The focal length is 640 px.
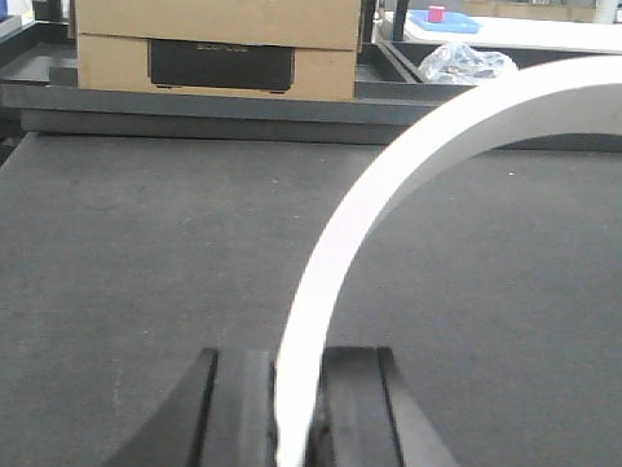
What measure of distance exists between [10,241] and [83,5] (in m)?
0.43

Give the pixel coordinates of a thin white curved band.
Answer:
(402, 173)

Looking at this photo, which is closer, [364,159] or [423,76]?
[364,159]

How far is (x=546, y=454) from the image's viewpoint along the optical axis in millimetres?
528

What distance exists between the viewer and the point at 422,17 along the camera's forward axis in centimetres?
249.1

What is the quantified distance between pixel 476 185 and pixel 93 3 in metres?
0.66

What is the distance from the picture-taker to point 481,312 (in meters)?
0.70

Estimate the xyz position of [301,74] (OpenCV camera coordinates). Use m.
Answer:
(-0.016, -0.270, 1.077)

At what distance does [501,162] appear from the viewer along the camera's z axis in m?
1.10

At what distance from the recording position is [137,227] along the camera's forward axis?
802 millimetres

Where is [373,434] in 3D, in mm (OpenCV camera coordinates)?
(8, 25, 84)

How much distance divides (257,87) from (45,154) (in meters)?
0.36

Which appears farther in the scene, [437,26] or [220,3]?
[437,26]

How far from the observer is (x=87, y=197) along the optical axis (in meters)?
0.86

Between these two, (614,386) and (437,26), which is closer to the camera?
(614,386)

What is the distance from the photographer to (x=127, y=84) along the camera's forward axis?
104.4 centimetres

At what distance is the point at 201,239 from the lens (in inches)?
30.88

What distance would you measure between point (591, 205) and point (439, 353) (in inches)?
18.86

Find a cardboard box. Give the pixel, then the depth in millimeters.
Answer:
(215,23), 1021 millimeters
